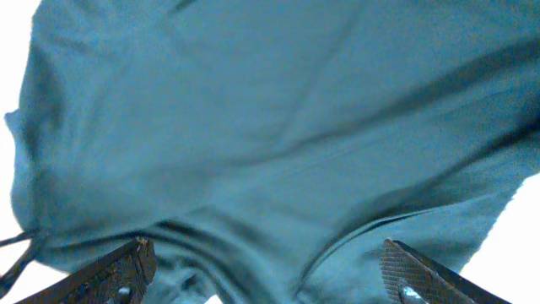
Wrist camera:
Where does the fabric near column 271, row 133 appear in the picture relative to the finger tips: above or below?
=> Above
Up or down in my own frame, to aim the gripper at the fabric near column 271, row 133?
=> Down
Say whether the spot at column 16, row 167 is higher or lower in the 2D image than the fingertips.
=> Higher
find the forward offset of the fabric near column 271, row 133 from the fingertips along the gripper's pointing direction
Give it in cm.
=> 17.4 cm
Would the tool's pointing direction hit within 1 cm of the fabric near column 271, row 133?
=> No
